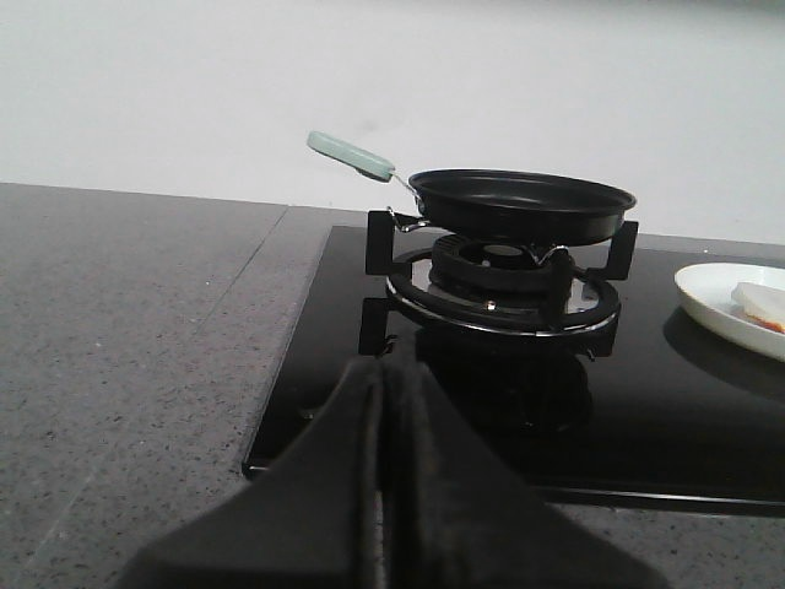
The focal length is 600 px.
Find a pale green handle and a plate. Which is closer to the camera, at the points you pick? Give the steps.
Pale green handle: pixel (366, 162), depth ≈ 38.9 cm
Plate: pixel (707, 285), depth ≈ 49.7 cm
Compare the depths: 38.9 < 49.7
Answer: pale green handle
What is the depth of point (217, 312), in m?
0.413
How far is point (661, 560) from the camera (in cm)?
22.7
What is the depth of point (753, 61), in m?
0.686
